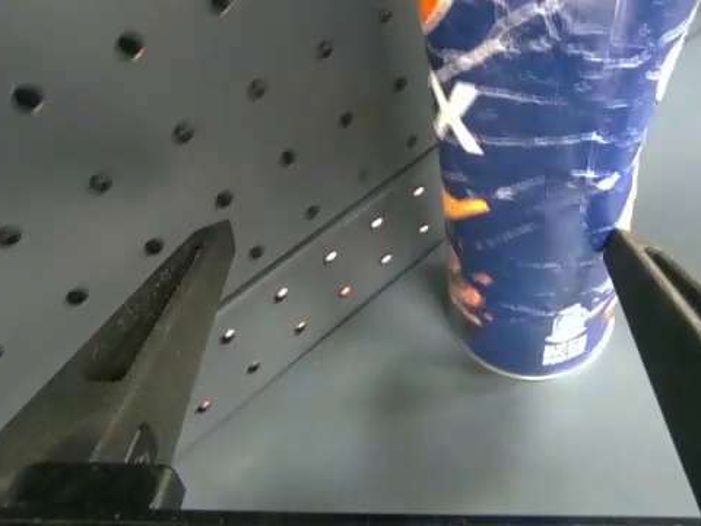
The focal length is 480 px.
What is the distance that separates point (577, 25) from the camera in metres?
0.095

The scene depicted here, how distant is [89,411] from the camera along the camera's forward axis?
76 millimetres

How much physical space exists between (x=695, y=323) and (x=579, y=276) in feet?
0.177

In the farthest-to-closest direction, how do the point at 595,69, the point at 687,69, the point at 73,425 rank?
the point at 687,69, the point at 595,69, the point at 73,425

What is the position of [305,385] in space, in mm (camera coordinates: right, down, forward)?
(-19, 53, 208)

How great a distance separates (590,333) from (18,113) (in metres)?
0.176

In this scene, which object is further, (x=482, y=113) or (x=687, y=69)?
(x=687, y=69)

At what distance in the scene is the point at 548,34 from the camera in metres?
0.097

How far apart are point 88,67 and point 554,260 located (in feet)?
0.426

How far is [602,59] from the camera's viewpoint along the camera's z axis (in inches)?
3.89

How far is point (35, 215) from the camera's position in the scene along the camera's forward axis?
12.2cm

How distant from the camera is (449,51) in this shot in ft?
0.369

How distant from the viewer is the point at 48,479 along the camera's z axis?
0.066 metres

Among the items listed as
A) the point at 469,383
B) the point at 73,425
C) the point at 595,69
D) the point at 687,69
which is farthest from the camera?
the point at 687,69

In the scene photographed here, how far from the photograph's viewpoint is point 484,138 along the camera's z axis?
0.394 ft

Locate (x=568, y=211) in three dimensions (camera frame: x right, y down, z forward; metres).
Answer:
(0.059, -0.014, 0.126)

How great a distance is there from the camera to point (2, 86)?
0.344 feet

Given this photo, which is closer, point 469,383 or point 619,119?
point 619,119

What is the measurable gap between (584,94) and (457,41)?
0.102ft

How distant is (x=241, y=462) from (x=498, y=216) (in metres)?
0.138

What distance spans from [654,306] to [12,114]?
147 millimetres

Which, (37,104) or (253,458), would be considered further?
(253,458)

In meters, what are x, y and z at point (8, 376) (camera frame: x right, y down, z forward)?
(-0.095, 0.032, 0.138)
